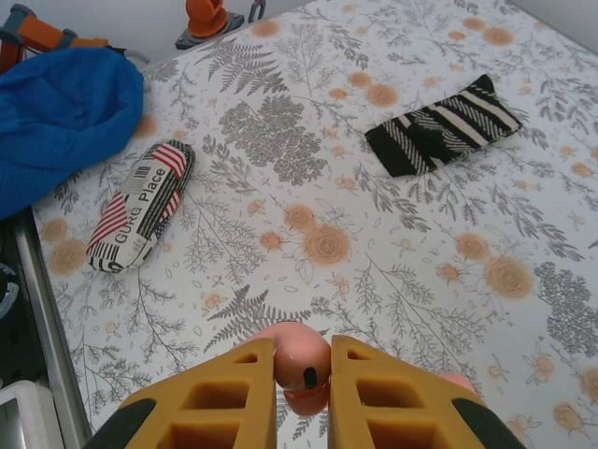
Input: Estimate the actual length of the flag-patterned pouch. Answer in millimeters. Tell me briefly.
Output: In the real world, the longest dimension of the flag-patterned pouch is about 159 mm.
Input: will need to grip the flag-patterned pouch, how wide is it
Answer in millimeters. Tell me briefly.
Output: The span of the flag-patterned pouch from edge to edge is 62 mm.
